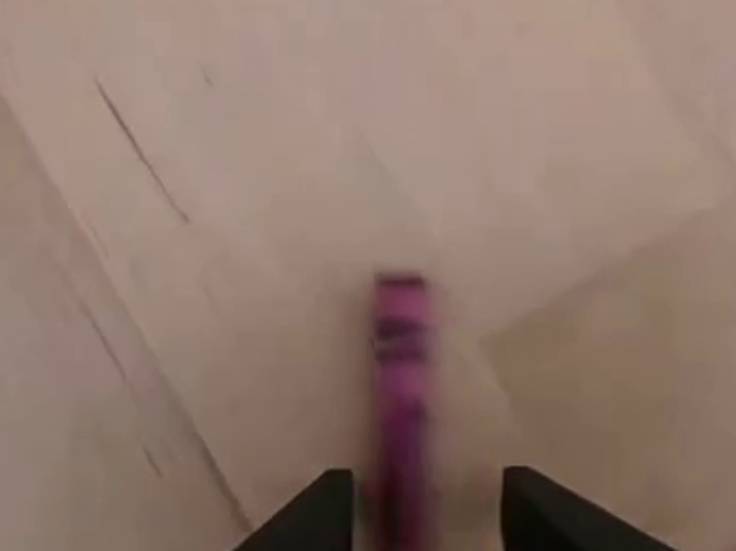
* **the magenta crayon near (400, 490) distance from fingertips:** 6 millimetres
